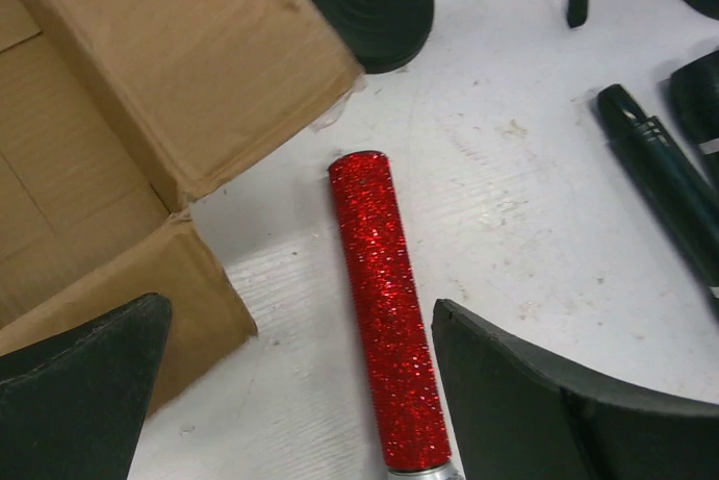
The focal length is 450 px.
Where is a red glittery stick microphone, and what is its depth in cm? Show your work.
Location: (425, 478)
Endpoints: (361, 337), (422, 322)
Span in the image = √((422 − 361)² + (337 − 322)²) = 63 px
Real span ≈ 3.7 cm
Distance = focal length × real span / span in the image = 450 × 3.7 / 63 = 26.4 cm
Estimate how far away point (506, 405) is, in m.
0.091
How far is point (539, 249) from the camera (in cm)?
32.4
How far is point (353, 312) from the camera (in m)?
0.292
